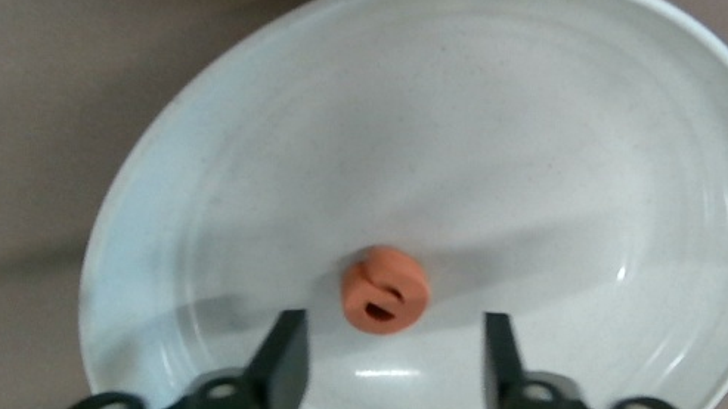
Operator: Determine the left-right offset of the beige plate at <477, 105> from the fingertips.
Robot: right 0.022 m
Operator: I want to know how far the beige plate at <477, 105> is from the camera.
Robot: 0.158 m
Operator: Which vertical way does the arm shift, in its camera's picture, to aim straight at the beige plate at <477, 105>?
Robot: up
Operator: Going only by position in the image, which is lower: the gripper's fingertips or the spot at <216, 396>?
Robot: the spot at <216, 396>
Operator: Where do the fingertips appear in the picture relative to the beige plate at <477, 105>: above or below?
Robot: below
